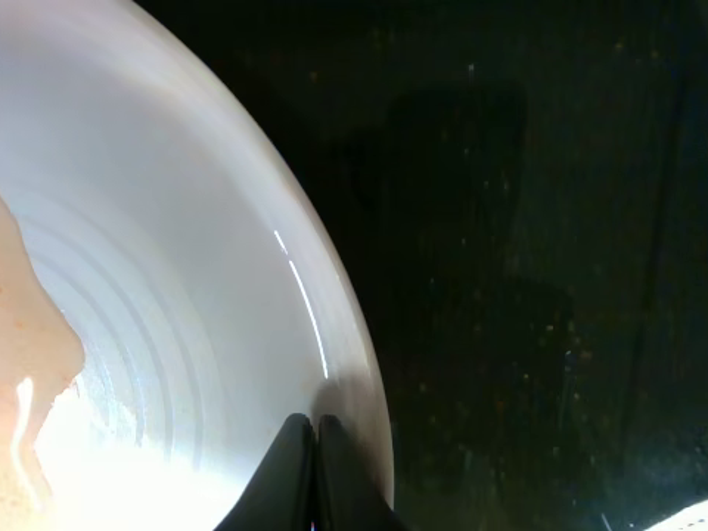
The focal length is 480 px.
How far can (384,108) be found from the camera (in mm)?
86

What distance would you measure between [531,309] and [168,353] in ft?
0.247

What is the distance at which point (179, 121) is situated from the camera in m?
0.089

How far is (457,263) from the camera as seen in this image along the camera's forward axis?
0.297ft

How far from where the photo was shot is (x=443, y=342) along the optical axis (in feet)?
0.310

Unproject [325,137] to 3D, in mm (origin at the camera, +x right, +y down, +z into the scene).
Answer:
(-5, -24, 88)

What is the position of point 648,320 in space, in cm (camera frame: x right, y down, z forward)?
(5.1, 1.0, 8.8)

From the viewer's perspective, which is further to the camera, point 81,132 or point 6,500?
point 6,500

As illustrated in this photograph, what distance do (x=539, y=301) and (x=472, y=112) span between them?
3.6 centimetres

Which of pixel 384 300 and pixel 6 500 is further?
pixel 6 500

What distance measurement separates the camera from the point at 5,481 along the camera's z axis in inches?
4.55

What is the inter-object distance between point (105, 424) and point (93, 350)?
0.018m

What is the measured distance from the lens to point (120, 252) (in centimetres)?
9.8

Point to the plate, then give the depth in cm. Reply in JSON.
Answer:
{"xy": [67, 295], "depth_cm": 10.3}

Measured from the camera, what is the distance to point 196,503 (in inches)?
4.32

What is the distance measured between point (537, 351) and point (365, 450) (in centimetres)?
3.9

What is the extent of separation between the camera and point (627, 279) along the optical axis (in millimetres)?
87
